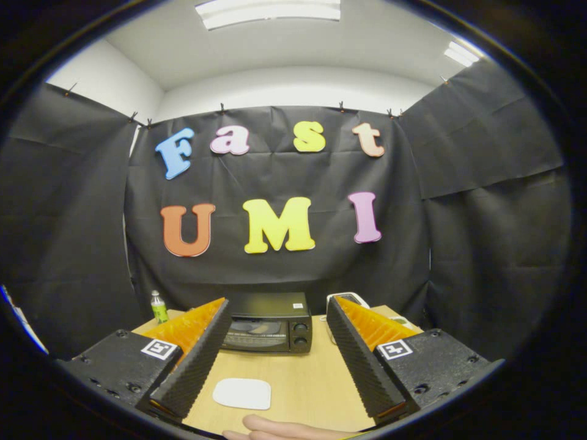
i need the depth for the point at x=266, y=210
The photo places the point at x=266, y=210 at a depth of 101.6 cm.
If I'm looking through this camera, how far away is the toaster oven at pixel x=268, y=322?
In camera coordinates, the toaster oven at pixel x=268, y=322 has a depth of 48.5 cm.
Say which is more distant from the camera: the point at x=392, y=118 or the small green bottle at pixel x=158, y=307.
In this photo, of the point at x=392, y=118 and the small green bottle at pixel x=158, y=307, the more distant one is the point at x=392, y=118.
